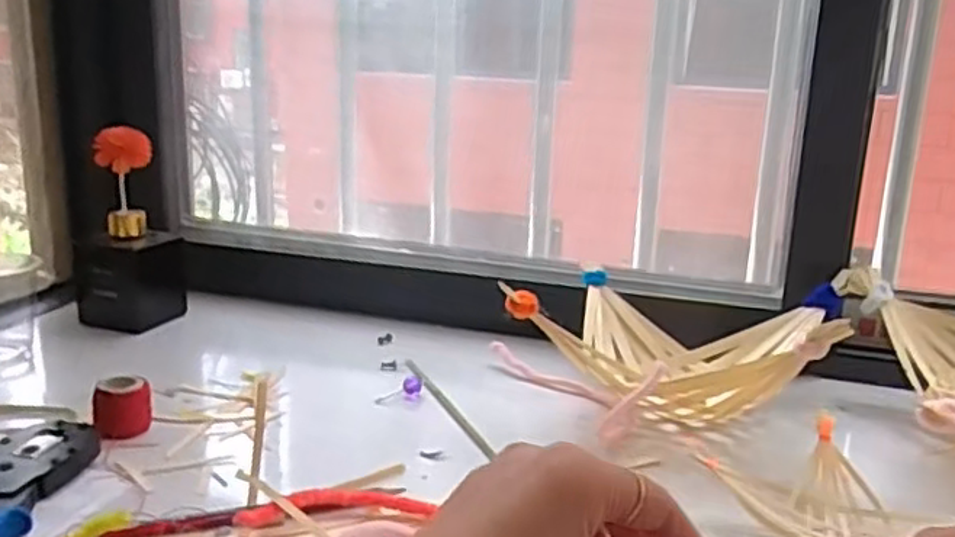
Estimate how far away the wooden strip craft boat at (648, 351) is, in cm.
60.6
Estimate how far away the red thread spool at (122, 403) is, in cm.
54.8
